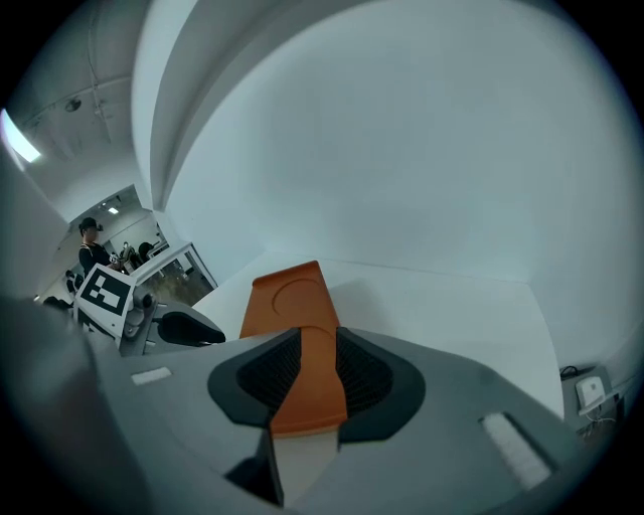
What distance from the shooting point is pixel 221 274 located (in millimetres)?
1268

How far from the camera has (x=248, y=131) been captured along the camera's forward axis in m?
0.320

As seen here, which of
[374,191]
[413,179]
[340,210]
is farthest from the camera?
[340,210]

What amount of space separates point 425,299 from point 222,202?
77.8cm

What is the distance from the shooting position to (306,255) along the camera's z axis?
0.473 meters

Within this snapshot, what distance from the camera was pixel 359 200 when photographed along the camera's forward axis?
0.292 m

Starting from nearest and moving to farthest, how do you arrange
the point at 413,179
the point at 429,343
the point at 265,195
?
the point at 429,343 < the point at 413,179 < the point at 265,195

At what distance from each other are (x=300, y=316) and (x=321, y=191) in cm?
26.1

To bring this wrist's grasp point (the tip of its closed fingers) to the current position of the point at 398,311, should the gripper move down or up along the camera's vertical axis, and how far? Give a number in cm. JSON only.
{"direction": "down", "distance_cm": 4.3}

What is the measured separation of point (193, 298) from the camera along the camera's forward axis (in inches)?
71.04

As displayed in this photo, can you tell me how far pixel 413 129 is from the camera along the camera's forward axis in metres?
0.172

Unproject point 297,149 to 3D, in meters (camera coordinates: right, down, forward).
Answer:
(-0.055, -0.235, 0.291)

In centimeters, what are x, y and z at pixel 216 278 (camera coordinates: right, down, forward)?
(-122.3, 25.6, 154.4)

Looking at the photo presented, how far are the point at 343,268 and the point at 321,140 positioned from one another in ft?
0.959

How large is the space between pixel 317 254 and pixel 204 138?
643mm

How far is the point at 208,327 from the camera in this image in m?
0.178

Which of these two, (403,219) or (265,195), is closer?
(403,219)

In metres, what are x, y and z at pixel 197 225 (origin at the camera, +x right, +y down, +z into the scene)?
(-0.973, -0.236, 0.979)

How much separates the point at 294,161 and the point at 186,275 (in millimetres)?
3290

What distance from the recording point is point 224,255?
927 millimetres

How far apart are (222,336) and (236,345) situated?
0.545ft

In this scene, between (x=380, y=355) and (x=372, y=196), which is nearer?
(x=380, y=355)

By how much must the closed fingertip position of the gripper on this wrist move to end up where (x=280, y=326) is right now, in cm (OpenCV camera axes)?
(-5.0, 4.2, 8.5)

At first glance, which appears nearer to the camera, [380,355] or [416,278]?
[380,355]

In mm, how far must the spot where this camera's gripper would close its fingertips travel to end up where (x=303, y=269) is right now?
170

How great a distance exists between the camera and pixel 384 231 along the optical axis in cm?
30.1

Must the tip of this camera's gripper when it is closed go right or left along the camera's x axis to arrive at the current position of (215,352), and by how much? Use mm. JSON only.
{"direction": "left", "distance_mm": 45}
